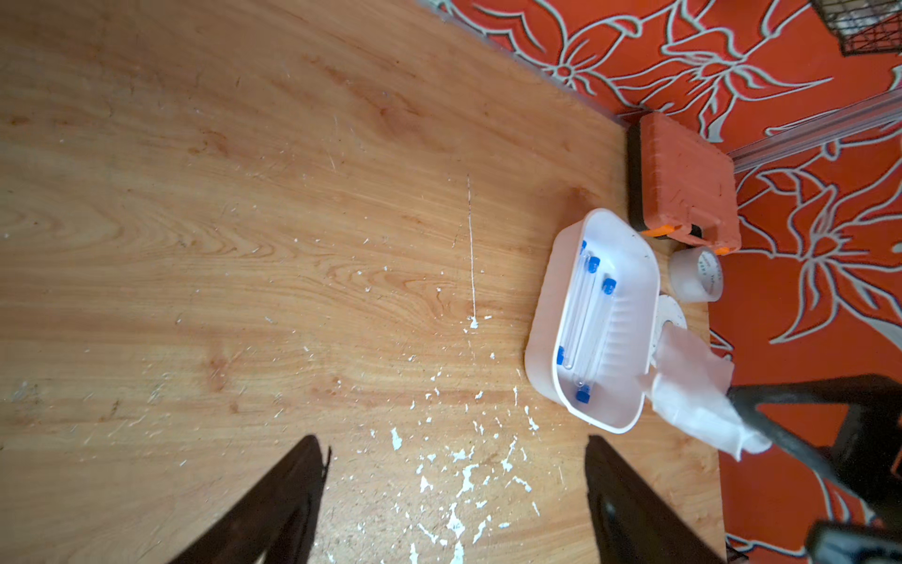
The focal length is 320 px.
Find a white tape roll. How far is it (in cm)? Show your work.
Position in the image: (696, 275)
Endpoints: (669, 274), (722, 274)
Span in pixels = 722 - 669 = 53 px
True span: about 9.6 cm
Distance = focal length * true span / span in pixels = 320 * 9.6 / 53 = 58.0 cm
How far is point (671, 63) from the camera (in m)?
0.491
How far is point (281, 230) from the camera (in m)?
0.292
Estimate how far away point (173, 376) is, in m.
0.244
